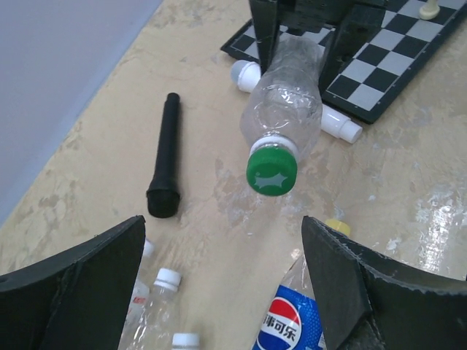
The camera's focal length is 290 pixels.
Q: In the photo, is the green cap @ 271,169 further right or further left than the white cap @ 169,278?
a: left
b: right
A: b
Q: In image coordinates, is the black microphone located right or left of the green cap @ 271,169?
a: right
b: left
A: b
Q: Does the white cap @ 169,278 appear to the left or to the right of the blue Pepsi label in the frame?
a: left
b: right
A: a
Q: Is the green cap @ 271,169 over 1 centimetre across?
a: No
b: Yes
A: b
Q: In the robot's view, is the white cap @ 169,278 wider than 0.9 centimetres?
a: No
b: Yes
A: b
